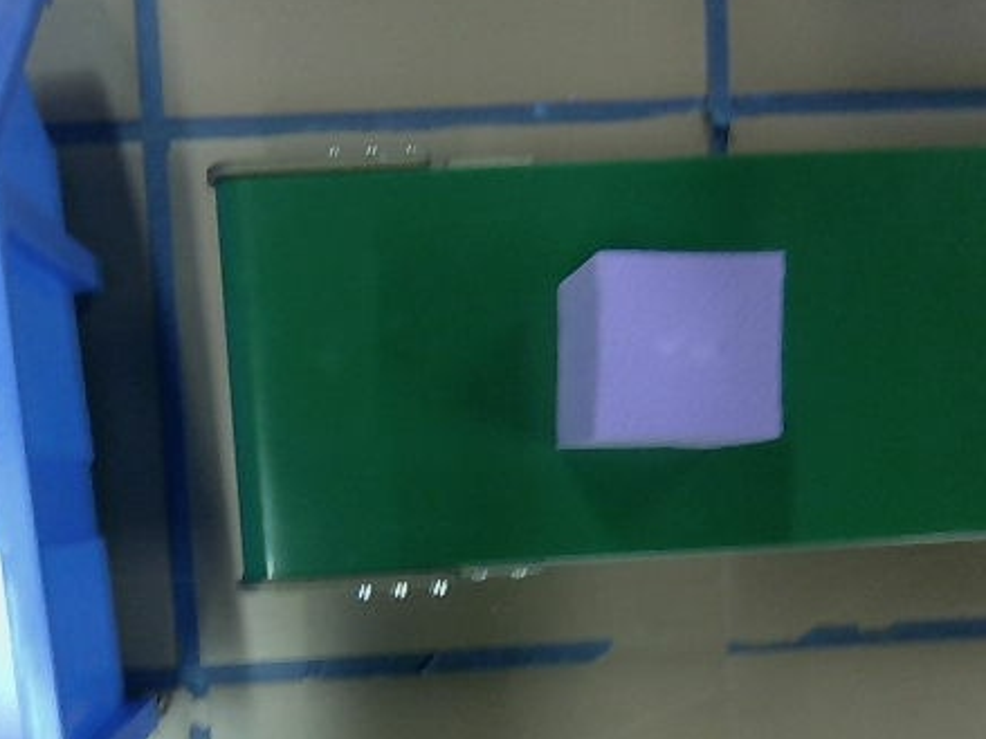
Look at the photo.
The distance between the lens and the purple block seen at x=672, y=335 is 340mm.
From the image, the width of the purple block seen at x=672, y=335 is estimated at 74mm.
